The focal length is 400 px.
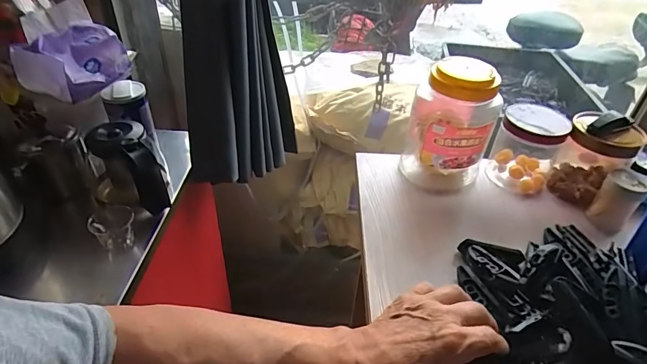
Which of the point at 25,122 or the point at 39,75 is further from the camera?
the point at 25,122

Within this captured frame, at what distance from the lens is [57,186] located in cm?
58.3

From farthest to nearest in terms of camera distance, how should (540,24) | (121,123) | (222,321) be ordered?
(540,24) > (121,123) > (222,321)

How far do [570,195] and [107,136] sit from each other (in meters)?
0.646

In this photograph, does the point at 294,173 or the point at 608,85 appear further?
the point at 608,85

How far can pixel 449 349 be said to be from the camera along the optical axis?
0.327m

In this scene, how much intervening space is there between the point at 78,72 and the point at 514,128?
23.53 inches

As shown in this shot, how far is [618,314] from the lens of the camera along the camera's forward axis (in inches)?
14.59

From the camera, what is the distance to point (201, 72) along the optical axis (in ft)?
2.070

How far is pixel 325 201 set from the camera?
1.222m

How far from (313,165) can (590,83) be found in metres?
1.342

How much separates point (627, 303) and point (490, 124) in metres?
0.252

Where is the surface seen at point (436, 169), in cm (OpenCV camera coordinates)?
(15.9, -1.8, 56.9)

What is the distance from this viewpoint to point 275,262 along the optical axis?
4.394ft

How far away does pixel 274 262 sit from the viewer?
4.384 ft

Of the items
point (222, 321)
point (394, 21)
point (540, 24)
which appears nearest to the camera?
point (222, 321)

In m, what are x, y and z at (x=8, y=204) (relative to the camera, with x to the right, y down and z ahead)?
(-0.394, 0.028, 0.499)

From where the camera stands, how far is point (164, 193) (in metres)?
0.555

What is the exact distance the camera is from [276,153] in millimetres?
761

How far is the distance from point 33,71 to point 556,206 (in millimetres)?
732

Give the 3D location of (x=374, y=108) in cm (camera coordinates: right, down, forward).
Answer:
(13.8, -19.9, 107.8)

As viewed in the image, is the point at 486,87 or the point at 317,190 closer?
the point at 486,87

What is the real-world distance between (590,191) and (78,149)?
73.5cm
